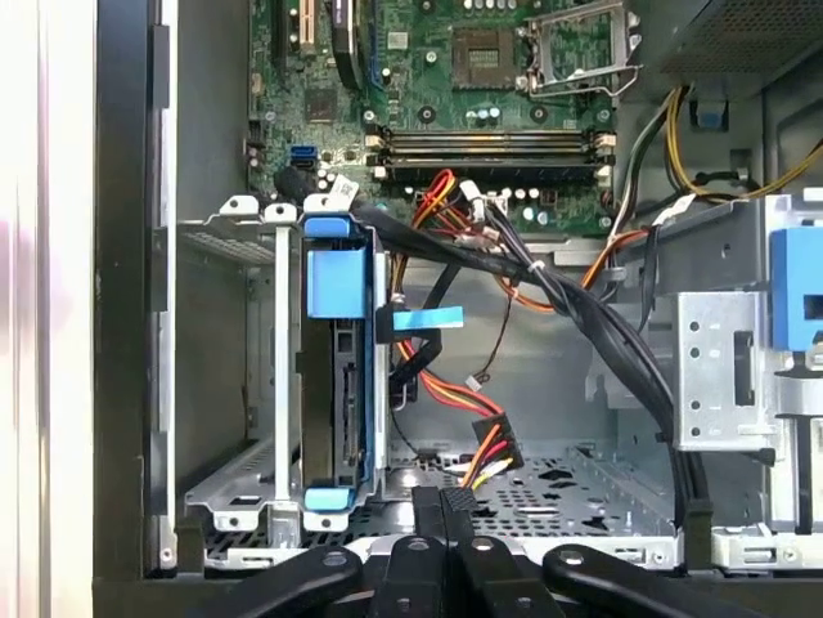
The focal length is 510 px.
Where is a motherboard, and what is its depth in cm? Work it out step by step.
Pixel: (383, 93)
Edges: (250, 117), (611, 117)
Size in the image = 611 - 250 = 361 px
Real size ~ 24.3 cm
Depth = focal length * real size / size in the image = 510 * 24.3 / 361 = 34.3 cm
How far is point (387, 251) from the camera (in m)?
0.288
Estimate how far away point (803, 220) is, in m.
0.194
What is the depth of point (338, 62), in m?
0.289
